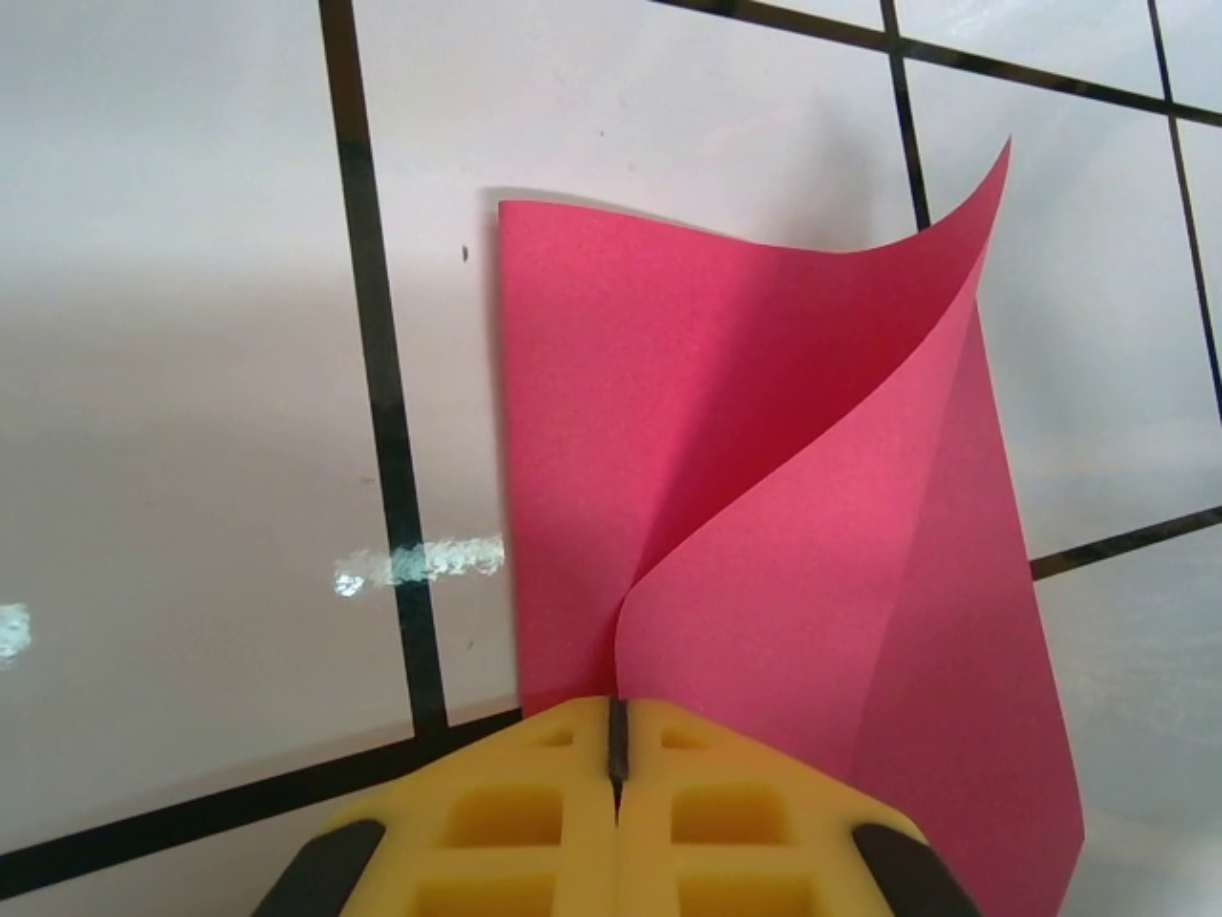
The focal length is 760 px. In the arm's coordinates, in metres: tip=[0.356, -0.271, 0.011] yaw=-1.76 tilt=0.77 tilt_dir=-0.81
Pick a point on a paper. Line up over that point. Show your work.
Paper: at (766, 530)
Spot straight below the gripper: (605, 732)
Offset right in the image ≈ 0.024 m
Offset up in the image ≈ 0.026 m
Image right, in the arm's axes = (cos(yaw), sin(yaw)) = (cos(-1.76), sin(-1.76)) = (-0.188, -0.982)
Image up, in the arm's axes = (-sin(yaw), cos(yaw)) = (0.982, -0.188)
Move = offset right × image right + offset up × image up = 0.024 × (-0.188, -0.982) + 0.026 × (0.982, -0.188) = (0.021, -0.028) m
Target = tip + move = (0.356, -0.271) + (0.021, -0.028) = (0.377, -0.299) m
Distance to move = √(0.021² + (-0.028)²) = 0.035 m
Already lined up (within 0.02 m)? 0.035 ≥ 0.02, so no
